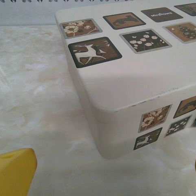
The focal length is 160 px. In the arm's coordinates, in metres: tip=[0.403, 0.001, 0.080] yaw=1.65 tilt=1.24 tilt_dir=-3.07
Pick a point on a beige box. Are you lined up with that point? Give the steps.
Beige box: pixel (150, 78)
Spot straight below the gripper: (112, 191)
Error right in the picture ≈ 0.024 m
Error up in the picture ≈ 0.053 m
Picture right, in the arm's axes = (cos(yaw), sin(yaw)) = (cos(1.65), sin(1.65)) = (-0.079, 0.997)
Picture up, in the arm's axes = (-sin(yaw), cos(yaw)) = (-0.997, -0.079)
Move = error right × picture right + error up × picture up = 0.024 × (-0.079, 0.997) + 0.053 × (-0.997, -0.079) = (-0.055, 0.020) m
Goal = tip + move = (0.403, 0.001) + (-0.055, 0.020) = (0.348, 0.021) m
Length of the move = √((-0.055)² + 0.020²) = 0.059 m
Lined up (within 0.02 m)? 0.059 ≥ 0.02, so no
